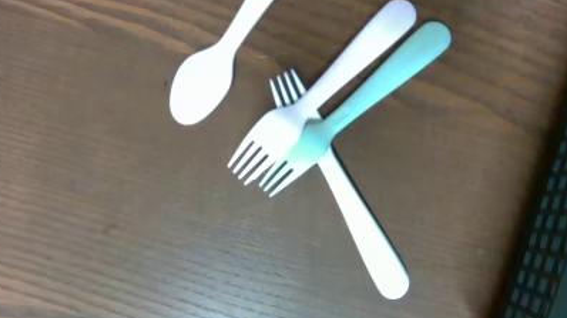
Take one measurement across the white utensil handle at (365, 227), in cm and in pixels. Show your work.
Actual size ~ 10.7 cm
Endpoints: (328, 152), (400, 297)
Size in pixels = sqrt((400 - 328)**2 + (297 - 152)**2) = 162 px
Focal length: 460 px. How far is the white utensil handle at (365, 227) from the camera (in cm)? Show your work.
Depth = focal length * actual size / size in pixels = 460 * 10.7 / 162 = 30.4 cm
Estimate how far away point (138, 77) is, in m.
0.296
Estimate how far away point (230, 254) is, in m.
0.300
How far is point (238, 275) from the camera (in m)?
0.300
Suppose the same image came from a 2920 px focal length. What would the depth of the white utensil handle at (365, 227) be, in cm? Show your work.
Depth = focal length * actual size / size in pixels = 2920 * 10.7 / 162 = 192.9 cm
